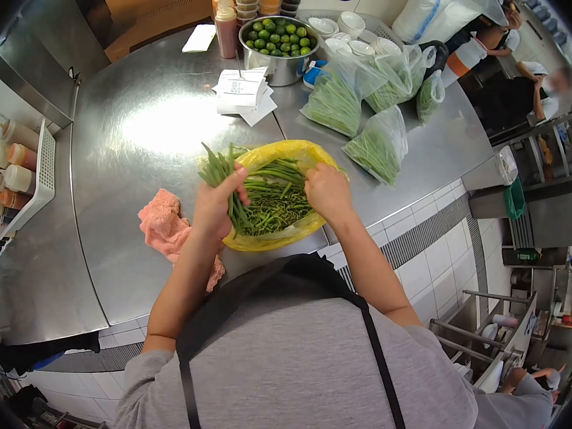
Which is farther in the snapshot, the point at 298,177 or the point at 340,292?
the point at 298,177

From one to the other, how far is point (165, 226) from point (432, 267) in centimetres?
184.6

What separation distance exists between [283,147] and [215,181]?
15.0cm

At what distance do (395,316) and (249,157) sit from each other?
0.367 metres

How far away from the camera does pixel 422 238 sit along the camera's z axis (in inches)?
60.21

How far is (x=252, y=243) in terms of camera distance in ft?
1.204

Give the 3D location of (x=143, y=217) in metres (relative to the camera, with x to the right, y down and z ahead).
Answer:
(-0.290, 0.006, 0.381)

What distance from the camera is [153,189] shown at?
397 millimetres

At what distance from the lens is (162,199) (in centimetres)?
37.6

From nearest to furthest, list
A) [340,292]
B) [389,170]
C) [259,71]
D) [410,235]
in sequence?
1. [340,292]
2. [259,71]
3. [389,170]
4. [410,235]

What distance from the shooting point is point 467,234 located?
1621 millimetres

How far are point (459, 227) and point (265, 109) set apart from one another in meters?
2.087

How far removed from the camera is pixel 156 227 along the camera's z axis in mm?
350

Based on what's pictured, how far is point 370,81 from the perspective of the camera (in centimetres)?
40.2

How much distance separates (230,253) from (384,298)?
29.1 cm

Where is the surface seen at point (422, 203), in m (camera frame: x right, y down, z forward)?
(1.109, -0.090, 1.535)

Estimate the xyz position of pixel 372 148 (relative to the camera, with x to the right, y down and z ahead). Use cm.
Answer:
(18.9, -14.3, 43.7)

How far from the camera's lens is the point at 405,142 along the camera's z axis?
1.488ft

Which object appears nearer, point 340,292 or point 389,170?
point 340,292

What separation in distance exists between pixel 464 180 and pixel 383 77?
2.129 meters

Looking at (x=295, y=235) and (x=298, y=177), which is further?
(x=298, y=177)

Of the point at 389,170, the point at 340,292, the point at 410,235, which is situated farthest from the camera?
the point at 410,235

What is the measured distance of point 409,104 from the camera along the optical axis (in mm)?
512
